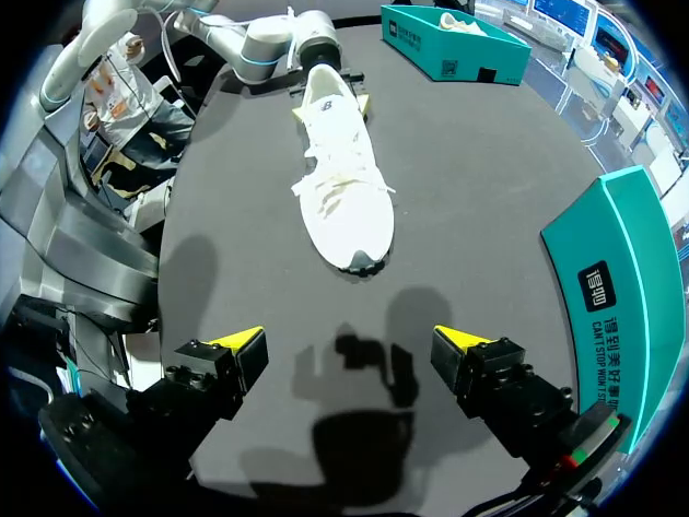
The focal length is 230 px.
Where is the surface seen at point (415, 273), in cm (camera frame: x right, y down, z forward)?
(8.1, 1.8, 26.0)

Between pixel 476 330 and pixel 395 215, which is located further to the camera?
pixel 395 215

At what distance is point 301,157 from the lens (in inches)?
13.53

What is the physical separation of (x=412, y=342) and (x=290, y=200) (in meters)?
0.25

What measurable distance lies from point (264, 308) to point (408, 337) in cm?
17.4

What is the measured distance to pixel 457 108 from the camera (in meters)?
0.34

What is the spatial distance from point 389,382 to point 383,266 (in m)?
0.13

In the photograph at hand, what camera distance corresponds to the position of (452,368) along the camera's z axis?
8.7 cm

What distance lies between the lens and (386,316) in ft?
0.82

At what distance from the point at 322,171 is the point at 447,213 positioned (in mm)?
168

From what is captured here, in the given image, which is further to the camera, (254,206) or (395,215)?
(254,206)

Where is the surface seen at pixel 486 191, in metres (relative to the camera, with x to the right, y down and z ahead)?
(0.204, -0.094, 0.280)

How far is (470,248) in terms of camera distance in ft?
0.85

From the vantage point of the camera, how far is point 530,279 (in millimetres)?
231

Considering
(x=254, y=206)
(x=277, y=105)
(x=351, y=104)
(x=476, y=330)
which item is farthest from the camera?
(x=277, y=105)

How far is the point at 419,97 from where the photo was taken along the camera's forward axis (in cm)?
36.6

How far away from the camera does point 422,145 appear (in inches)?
12.63

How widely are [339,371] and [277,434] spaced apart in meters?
0.12

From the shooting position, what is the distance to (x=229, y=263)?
0.982 feet

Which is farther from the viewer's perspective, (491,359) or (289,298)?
(289,298)

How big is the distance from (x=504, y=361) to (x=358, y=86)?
0.41 meters

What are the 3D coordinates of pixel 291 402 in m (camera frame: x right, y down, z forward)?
(-0.062, 0.170, 0.229)

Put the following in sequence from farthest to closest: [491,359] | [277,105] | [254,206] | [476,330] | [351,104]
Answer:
[277,105] > [254,206] > [351,104] > [476,330] > [491,359]
